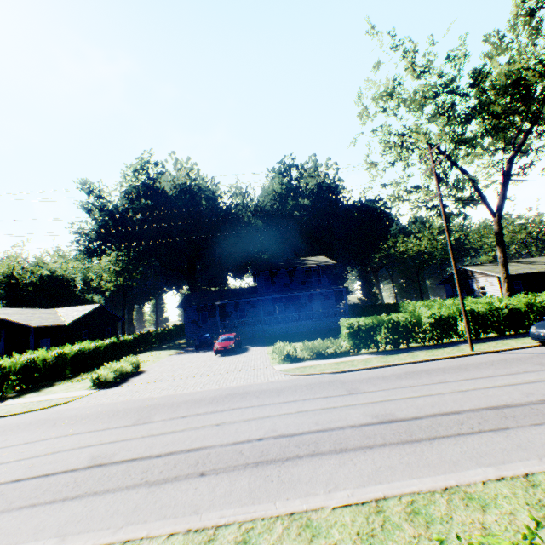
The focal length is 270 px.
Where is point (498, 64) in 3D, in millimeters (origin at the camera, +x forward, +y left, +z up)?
(17922, -14870, 13693)

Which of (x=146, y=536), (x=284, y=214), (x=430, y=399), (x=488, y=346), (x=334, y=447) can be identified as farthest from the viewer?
(x=284, y=214)

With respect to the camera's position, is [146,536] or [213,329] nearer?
[146,536]

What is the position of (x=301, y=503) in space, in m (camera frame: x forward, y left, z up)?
(4.89, -0.51, -4.15)

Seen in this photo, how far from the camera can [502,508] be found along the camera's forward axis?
4.13 metres

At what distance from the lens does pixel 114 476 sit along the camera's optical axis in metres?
6.48

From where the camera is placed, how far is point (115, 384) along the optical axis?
17.0 meters

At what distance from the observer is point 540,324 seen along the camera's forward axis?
1468cm

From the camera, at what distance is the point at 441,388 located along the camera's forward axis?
9.76 m

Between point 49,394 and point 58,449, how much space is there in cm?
989

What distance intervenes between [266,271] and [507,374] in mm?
27536

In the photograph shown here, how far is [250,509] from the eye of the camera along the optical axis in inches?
193

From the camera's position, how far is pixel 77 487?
620 centimetres

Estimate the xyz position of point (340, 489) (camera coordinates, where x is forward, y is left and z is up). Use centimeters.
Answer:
(516, -128, -410)

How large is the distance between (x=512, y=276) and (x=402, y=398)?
37.3 meters

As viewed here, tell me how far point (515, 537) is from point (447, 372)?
903 cm

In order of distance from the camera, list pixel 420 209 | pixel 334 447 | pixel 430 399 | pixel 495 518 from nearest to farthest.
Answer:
pixel 495 518 → pixel 334 447 → pixel 430 399 → pixel 420 209

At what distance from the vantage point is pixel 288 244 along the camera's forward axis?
58.5 metres

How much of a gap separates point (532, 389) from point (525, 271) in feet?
116

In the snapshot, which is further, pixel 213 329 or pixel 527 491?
pixel 213 329

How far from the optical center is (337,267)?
57594 millimetres

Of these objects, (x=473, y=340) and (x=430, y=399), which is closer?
(x=430, y=399)

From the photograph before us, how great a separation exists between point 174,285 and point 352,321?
5373 cm
